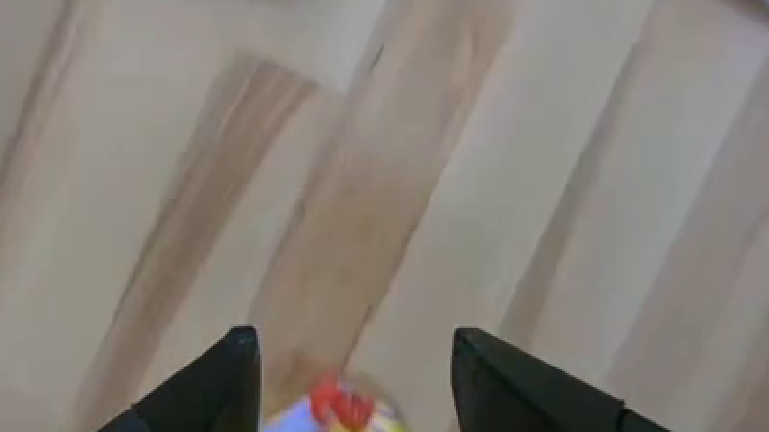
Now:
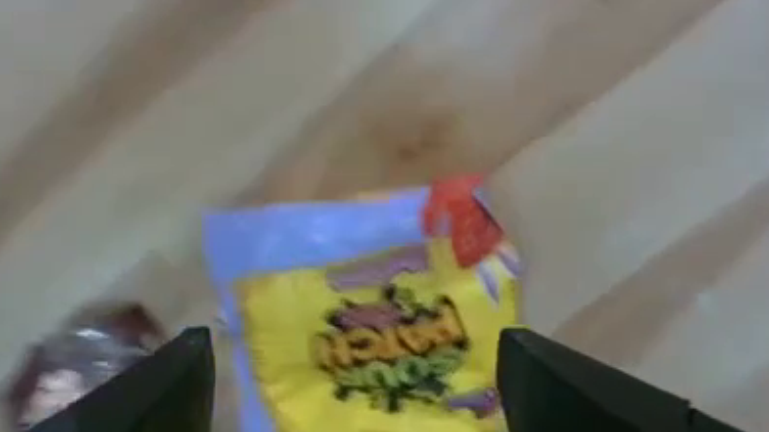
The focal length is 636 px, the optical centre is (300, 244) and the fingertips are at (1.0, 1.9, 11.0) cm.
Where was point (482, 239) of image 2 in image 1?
[360, 408]
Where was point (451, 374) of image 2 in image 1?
out of view
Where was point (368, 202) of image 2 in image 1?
[277, 421]
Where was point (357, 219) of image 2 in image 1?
out of view
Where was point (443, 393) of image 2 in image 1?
out of view
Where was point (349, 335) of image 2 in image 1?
out of view
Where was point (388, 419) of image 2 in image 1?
out of view
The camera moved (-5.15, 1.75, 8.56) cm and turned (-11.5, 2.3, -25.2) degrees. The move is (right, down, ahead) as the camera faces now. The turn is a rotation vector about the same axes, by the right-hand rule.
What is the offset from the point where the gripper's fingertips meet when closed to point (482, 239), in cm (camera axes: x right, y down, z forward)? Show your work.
Match in image 1: (360, 408)
Lens distortion: small
Without the rotation = (360, 408) rotated by (11.5, -2.3, 25.2) degrees = (288, 285)
Shift in x = 288 − 482 = -194 px
Pixels from centre = 288 − 300 = -12 px
Depth = (focal length × move right − pixels from centre × move ahead) / shift = (636 × (-5.15) − (-12) × 8.56) / (-194) = (-3275.4 − (-102.72)) / (-194) = -3172.68 / (-194) = 16.4 cm
Right of the camera = (x − centre x) × depth / focal length = (482 − 300) × 16.4 / 636 = 4.7 cm
Down from the camera = (y − centre y) × depth / focal length = (239 − 244) × 16.4 / 636 = -0.1 cm
Offset = (right, down, depth) − fingertips = (4.7, -0.1, 16.4) − (1.0, 1.9, 11.0) = (3.7, -2.0, 5.4) cm
Would closing now pinch that exact spot? no
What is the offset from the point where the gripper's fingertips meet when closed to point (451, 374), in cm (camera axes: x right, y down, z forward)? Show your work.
Match in image 1: out of view, so can't triangulate
Estimated depth ≈ 17.0 cm
Right of the camera = (x − centre x) × depth / focal length = (451 − 300) × 17.0 / 636 = 4.0 cm
Down from the camera = (y − centre y) × depth / focal length = (374 − 244) × 17.0 / 636 = 3.5 cm
Offset = (right, down, depth) − fingertips = (4.0, 3.5, 17.0) − (1.0, 1.9, 11.0) = (3.0, 1.6, 6.0) cm
Would closing now pinch that exact spot? no
